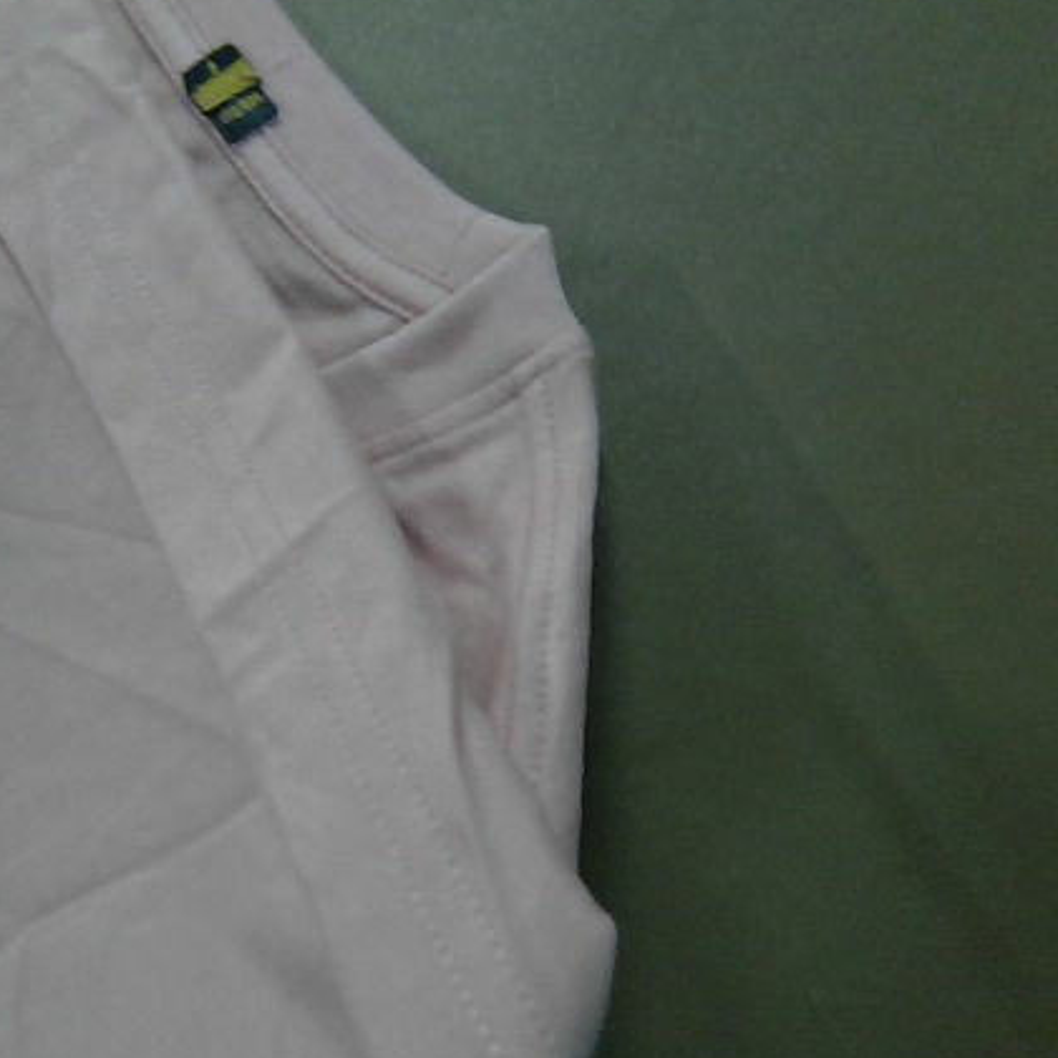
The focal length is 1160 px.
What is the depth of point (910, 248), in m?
0.201
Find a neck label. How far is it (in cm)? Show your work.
Pixel: (227, 89)
Edge pixels: (205, 58), (254, 132)
Size in the image = √((254 − 205)² + (132 − 58)²) = 89 px
Physical size ≈ 1.7 cm
Distance = focal length × physical size / size in the image = 1160 × 1.7 / 89 = 22.2 cm
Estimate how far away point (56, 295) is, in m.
0.216
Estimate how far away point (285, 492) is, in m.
0.203
